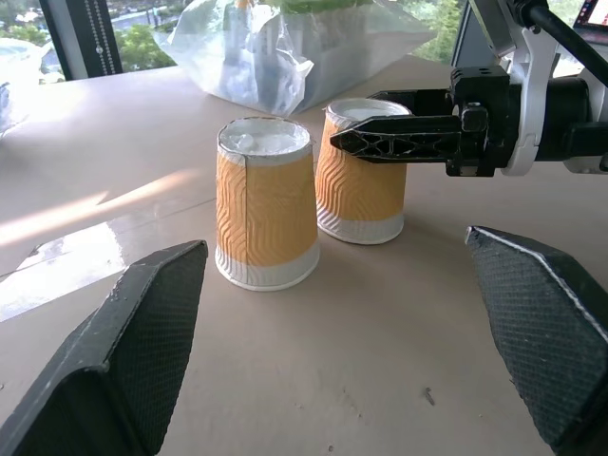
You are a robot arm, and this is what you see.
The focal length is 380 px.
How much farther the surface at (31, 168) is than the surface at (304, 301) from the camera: 5 inches.
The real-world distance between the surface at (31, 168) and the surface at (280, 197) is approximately 12 inches.
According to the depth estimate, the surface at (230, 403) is 7 inches from the camera.
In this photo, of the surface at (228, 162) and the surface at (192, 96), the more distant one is the surface at (192, 96).
